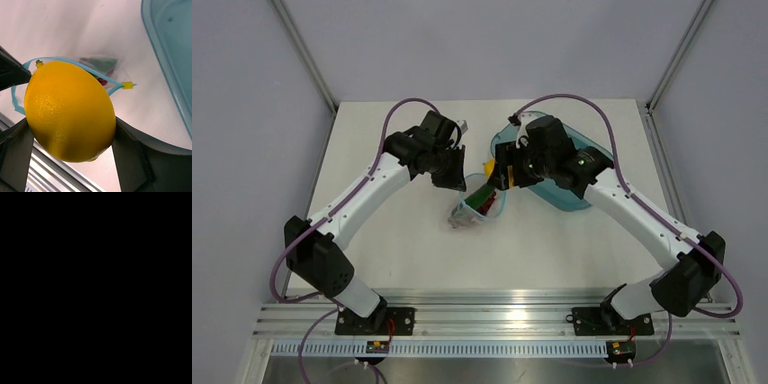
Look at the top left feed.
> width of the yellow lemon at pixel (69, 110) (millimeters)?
About 69 millimeters across.
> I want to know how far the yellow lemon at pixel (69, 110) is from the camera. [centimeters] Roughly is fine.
I'd estimate 11 centimeters.
